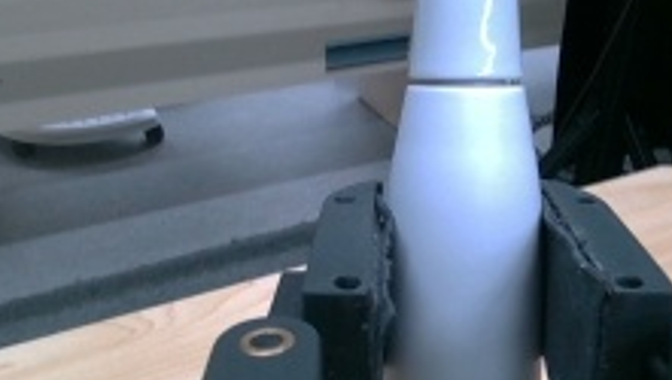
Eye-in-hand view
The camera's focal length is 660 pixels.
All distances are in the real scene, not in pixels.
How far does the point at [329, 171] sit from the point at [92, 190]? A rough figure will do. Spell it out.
Fifty-eight centimetres
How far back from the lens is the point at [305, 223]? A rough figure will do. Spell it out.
One hundred fifty-two centimetres
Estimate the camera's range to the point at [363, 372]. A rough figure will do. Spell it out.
Seven centimetres
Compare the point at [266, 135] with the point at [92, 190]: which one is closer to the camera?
The point at [92, 190]
